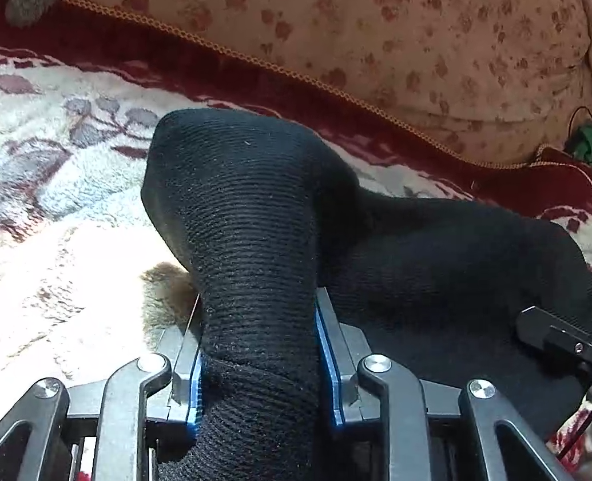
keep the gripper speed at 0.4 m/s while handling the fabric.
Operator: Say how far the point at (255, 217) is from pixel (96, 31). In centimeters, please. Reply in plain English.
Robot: Just about 36.5 cm.
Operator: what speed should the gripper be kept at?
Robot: it should be kept at 0.4 m/s.
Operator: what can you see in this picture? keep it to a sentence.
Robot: a dark knit garment or cloth, gripper jaws with blue inner edges, a fluffy patterned blanket with a red border, and a tan patterned fabric behind it.
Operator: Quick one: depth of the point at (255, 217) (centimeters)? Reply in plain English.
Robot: I'd estimate 9.3 cm.
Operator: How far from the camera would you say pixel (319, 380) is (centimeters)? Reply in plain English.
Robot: It's 9.1 cm away.
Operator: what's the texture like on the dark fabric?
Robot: it has a ribbed knit texture with fine ridges.
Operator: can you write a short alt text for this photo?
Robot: gripper jaws around a bunched-up piece of dark knit fabric on a soft patterned blanket.
